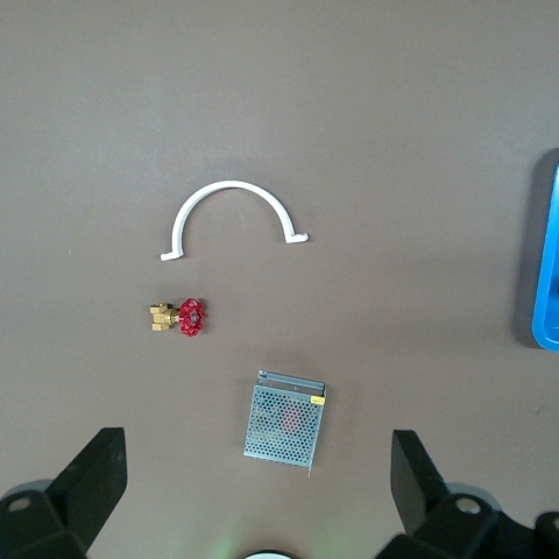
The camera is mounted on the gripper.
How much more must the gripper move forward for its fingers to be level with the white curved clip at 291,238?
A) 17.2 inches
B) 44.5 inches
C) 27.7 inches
A)
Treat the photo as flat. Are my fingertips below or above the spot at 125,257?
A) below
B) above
A)
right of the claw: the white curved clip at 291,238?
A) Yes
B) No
A)
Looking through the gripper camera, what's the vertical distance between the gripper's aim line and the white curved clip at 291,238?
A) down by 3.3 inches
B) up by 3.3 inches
B)
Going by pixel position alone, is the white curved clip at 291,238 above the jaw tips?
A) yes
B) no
A)
